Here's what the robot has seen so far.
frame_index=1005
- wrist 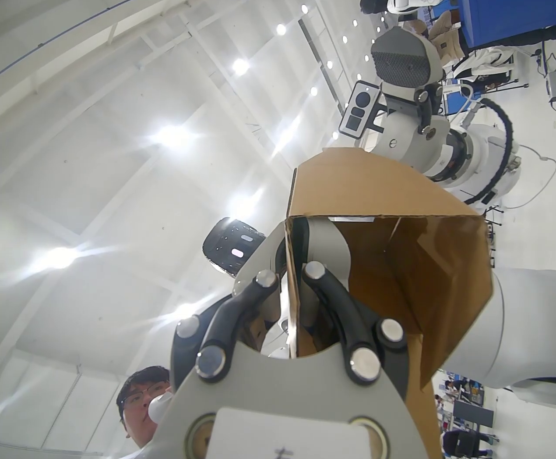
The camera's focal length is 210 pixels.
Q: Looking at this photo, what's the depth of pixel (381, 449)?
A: 4cm
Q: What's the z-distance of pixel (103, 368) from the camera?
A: 361cm
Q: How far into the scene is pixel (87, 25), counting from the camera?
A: 229cm
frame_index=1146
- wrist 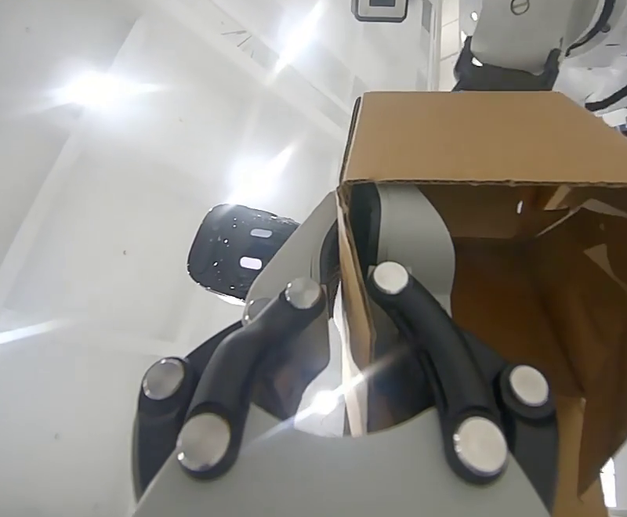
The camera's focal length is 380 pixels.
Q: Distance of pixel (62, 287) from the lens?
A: 355cm
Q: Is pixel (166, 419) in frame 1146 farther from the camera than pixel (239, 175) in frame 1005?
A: no
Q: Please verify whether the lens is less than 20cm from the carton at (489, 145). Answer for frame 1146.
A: yes
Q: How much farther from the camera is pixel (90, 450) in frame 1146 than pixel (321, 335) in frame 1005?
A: 385cm
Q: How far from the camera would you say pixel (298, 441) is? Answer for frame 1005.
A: 5cm
